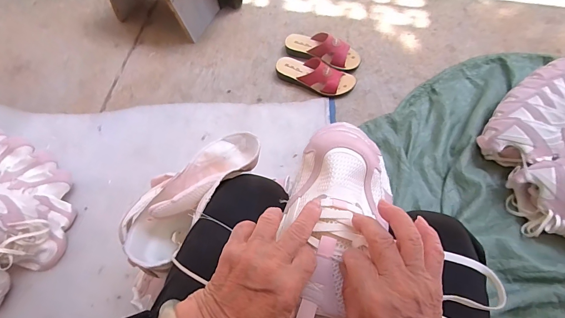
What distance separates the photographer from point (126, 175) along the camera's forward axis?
87.3 centimetres

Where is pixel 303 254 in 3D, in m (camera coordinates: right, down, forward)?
(0.018, 0.083, 0.285)

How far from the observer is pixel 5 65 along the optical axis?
1043 mm

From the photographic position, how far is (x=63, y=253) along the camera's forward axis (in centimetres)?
78.3

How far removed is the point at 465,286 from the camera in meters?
0.375

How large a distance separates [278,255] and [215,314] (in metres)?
0.066

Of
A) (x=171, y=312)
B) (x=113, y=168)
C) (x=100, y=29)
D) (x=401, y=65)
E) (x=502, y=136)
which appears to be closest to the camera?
(x=171, y=312)

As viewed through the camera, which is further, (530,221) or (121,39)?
(121,39)

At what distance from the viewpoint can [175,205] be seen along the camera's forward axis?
438 mm

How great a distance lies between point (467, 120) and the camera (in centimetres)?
88.4

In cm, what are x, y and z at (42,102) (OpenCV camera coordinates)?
(-71.4, -16.9, 96.6)

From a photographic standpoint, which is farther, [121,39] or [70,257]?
[121,39]

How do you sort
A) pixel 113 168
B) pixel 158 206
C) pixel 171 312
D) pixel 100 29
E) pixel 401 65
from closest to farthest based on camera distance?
pixel 171 312
pixel 158 206
pixel 113 168
pixel 401 65
pixel 100 29

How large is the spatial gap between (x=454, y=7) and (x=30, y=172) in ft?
4.334

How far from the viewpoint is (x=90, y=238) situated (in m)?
0.801

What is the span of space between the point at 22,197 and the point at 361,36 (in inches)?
39.78

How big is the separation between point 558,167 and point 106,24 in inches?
51.97

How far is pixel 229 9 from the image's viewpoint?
3.624 ft

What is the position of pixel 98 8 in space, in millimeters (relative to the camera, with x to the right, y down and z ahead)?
(-645, -526, 1134)

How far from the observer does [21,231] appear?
0.704 metres

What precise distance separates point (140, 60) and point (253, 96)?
1.296 ft

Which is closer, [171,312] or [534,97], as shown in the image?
[171,312]

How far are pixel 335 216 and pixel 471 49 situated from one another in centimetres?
94.2
